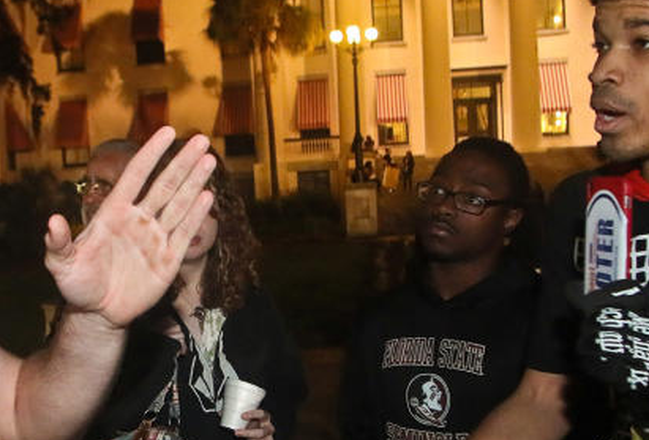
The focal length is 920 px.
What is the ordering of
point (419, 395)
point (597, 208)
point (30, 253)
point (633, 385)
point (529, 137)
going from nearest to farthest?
point (633, 385) < point (597, 208) < point (419, 395) < point (30, 253) < point (529, 137)

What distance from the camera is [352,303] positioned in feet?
36.3

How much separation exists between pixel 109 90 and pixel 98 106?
0.84 metres

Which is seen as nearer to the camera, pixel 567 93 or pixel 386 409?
pixel 386 409

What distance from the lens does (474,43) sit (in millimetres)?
38206

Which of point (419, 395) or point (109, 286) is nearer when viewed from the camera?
point (109, 286)

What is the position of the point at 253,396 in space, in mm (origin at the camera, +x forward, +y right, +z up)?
(2614, -206, -512)

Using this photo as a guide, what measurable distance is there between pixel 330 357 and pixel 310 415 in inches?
68.4

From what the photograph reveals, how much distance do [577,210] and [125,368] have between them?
1.49 m

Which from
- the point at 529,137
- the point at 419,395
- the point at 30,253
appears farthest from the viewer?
the point at 529,137

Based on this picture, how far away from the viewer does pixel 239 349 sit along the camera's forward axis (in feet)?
10.1

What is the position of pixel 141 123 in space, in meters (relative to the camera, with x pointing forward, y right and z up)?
(39.02, -7.82, 4.06)

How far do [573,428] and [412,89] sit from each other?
35619 millimetres

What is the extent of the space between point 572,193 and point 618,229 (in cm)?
42

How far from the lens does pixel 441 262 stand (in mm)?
3329

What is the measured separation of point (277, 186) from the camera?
35979 mm

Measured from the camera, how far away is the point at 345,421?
129 inches

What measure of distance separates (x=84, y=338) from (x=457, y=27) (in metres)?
38.0

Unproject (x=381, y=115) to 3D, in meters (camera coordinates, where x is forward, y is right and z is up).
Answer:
(37.29, 2.18, 4.06)

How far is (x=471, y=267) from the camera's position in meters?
3.29

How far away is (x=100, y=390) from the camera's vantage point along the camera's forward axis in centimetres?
196

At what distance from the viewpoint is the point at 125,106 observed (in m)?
39.7

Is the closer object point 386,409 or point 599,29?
point 599,29
